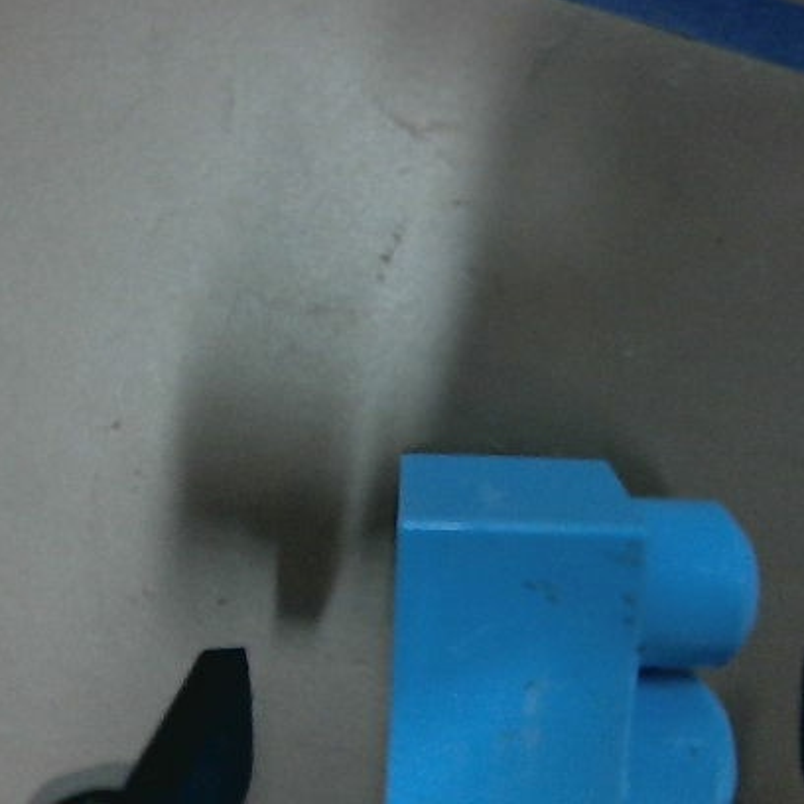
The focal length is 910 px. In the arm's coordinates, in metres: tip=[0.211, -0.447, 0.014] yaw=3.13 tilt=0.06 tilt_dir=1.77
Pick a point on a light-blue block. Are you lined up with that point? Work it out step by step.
Light-blue block: at (564, 602)
Going straight down, the gripper lands at: (533, 662)
Gap right in the image ~ 0.003 m
Gap up in the image ~ 0.024 m
Image right, in the arm's axes = (cos(yaw), sin(yaw)) = (cos(3.13), sin(3.13)) = (-1.000, 0.012)
Image up, in the arm's axes = (-sin(yaw), cos(yaw)) = (-0.012, -1.000)
Move = gap right * image right + gap up * image up = 0.003 * (-1.000, 0.012) + 0.024 * (-0.012, -1.000) = (-0.003, -0.024) m
Goal = tip + move = (0.211, -0.447) + (-0.003, -0.024) = (0.208, -0.471) m
Distance to move = sqrt((-0.003)**2 + (-0.024)**2) = 0.024 m
Lined up (within 0.02 m)? 0.024 >= 0.02, so no
